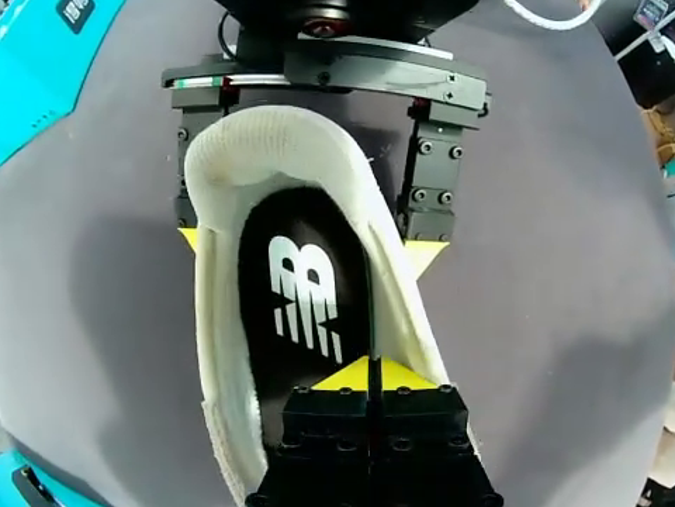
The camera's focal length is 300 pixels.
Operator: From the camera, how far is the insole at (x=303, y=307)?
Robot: Approximately 12.9 centimetres.
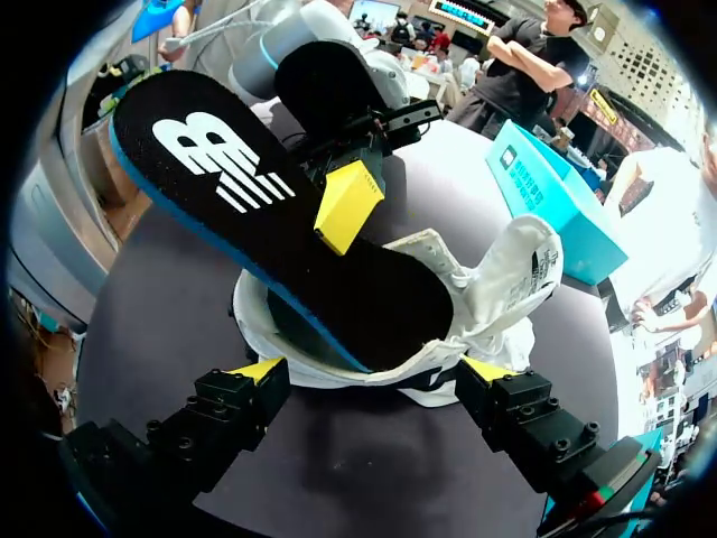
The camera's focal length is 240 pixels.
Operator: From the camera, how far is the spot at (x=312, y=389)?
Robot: Approximately 18.6 centimetres.
